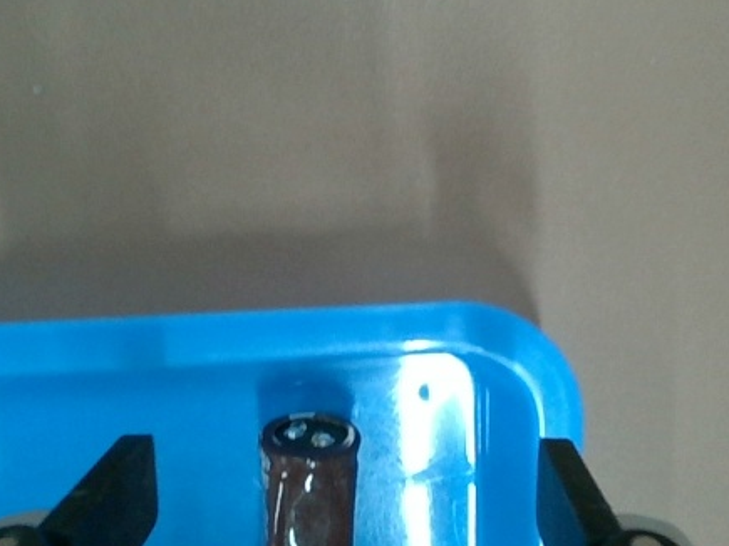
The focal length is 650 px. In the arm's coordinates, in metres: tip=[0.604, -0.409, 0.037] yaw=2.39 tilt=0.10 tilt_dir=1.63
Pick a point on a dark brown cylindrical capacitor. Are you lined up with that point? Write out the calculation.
Dark brown cylindrical capacitor: pixel (309, 448)
Spot straight below the gripper: (345, 425)
Gap right in the picture ≈ -0.011 m
Gap up in the picture ≈ -0.003 m
Picture right, in the arm's axes = (cos(yaw), sin(yaw)) = (cos(2.39), sin(2.39)) = (-0.731, 0.683)
Picture up, in the arm's axes = (-sin(yaw), cos(yaw)) = (-0.683, -0.731)
Move = gap right × picture right + gap up × picture up = -0.011 × (-0.731, 0.683) + (-0.003) × (-0.683, -0.731) = (0.010, -0.005) m
Target = tip + move = (0.604, -0.409) + (0.010, -0.005) = (0.614, -0.414) m
Length of the move = √(0.010² + (-0.005)²) = 0.011 m
Lined up (within 0.02 m)? 0.011 < 0.02, so yes
